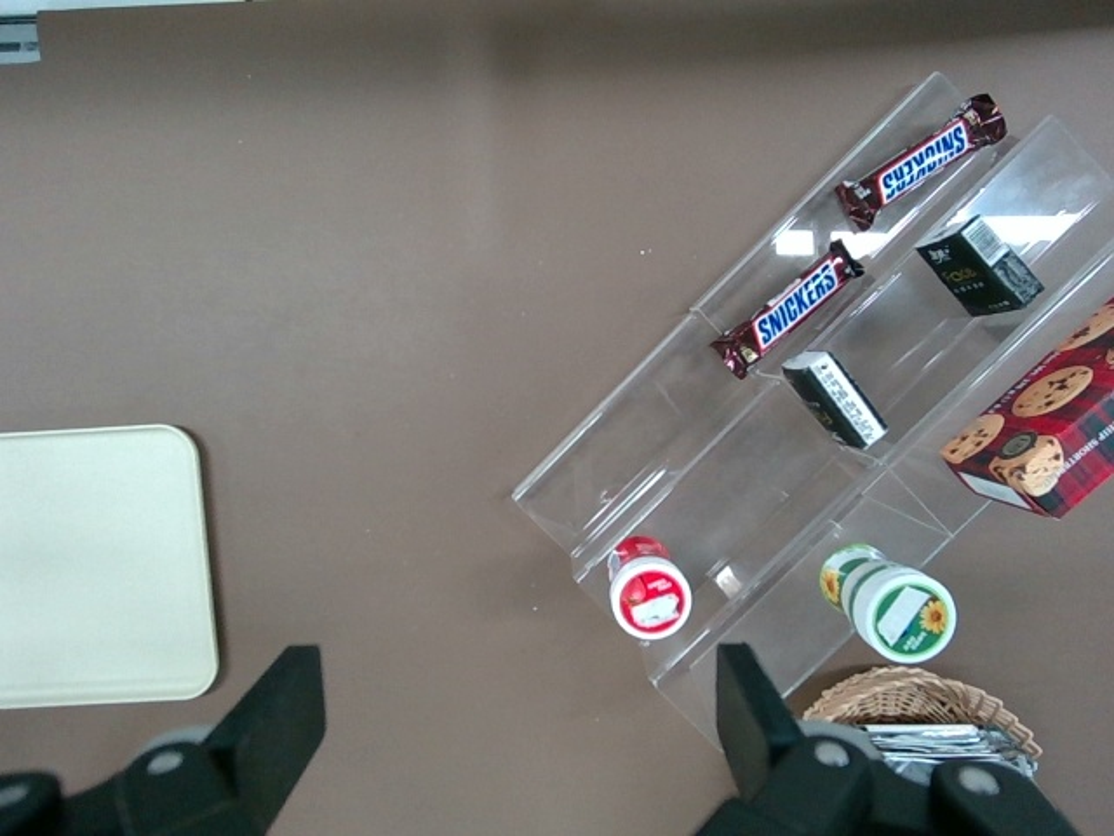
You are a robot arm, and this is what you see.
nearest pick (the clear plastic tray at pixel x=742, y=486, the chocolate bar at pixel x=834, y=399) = the chocolate bar
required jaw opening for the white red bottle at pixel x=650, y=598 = 4.6 cm
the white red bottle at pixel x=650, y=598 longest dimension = 6.8 cm
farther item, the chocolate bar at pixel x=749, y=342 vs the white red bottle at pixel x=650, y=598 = the chocolate bar
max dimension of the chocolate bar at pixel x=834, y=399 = 7.6 cm
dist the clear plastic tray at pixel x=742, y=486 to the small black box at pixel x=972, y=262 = 25.4 cm
